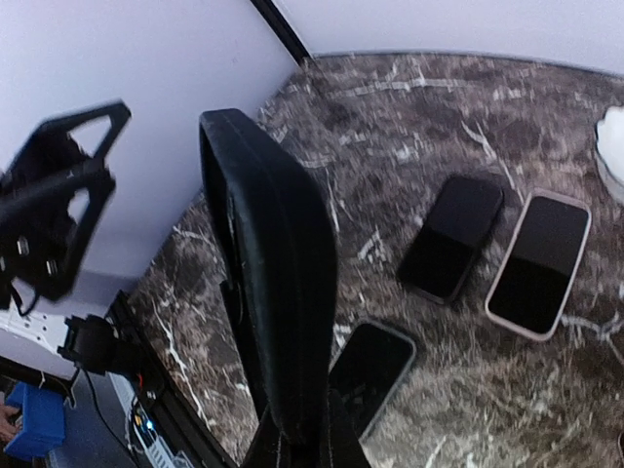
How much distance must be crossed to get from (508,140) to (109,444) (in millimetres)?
797

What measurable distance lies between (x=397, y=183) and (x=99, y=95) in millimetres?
560

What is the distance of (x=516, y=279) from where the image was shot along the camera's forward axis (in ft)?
0.906

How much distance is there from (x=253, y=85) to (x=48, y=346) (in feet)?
2.255

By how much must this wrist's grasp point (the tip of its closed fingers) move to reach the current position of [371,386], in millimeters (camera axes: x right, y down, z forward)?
(68, 99, 211)

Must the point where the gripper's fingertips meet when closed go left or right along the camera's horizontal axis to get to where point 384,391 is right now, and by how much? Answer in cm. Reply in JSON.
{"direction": "right", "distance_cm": 7.8}

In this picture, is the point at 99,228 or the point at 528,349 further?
the point at 99,228

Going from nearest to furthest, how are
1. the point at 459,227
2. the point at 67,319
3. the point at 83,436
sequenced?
the point at 459,227, the point at 67,319, the point at 83,436

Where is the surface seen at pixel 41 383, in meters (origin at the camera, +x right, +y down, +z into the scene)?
(-0.594, 0.338, 0.545)

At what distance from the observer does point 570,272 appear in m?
0.245

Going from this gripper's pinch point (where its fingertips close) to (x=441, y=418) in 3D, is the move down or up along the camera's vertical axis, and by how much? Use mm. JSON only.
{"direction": "down", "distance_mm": 119}

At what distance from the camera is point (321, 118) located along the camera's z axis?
1.901ft

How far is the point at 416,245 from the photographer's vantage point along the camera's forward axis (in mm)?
354

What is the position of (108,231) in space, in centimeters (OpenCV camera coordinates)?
(-40.6, -0.7, 61.8)

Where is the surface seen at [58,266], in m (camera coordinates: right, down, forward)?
(-0.136, 0.018, 0.152)

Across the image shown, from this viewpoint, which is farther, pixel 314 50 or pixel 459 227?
pixel 314 50

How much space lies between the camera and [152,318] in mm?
556

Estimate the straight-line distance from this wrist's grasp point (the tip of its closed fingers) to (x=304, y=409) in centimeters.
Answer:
3.4

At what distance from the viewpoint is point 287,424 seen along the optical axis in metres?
0.066

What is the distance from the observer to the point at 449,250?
0.329 m

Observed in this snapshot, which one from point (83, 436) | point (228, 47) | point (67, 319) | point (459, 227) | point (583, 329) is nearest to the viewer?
point (583, 329)

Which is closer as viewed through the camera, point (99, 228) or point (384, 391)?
point (384, 391)

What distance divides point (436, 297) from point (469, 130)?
240 mm

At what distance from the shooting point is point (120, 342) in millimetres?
477

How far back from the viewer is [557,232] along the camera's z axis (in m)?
0.270

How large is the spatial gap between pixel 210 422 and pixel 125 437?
8.44 inches

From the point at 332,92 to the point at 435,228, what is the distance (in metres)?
0.378
